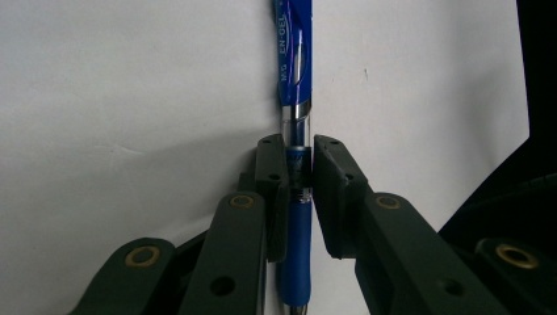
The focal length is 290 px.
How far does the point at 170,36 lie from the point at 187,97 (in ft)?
0.06

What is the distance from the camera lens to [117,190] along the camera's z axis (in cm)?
8.0

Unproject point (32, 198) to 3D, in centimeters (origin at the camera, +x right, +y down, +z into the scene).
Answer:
(-6.0, 1.0, 6.8)

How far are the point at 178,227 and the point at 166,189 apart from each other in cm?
1.3

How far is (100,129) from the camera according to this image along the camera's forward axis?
0.08m

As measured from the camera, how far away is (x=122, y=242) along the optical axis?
0.08m

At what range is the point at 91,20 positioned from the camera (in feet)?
0.24

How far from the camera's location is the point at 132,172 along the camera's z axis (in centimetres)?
8.2

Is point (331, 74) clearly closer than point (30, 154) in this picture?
No

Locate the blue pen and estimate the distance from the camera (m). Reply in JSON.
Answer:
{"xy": [292, 64], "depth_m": 0.094}

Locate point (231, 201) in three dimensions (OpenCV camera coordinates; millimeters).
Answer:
(-12, 11, 74)

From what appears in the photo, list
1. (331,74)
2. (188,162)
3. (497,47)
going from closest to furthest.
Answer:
(188,162) → (331,74) → (497,47)

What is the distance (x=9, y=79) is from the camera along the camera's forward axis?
66mm

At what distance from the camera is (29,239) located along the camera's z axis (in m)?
0.07

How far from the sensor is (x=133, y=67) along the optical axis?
8.1cm

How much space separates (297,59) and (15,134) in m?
0.08

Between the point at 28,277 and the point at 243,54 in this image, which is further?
the point at 243,54
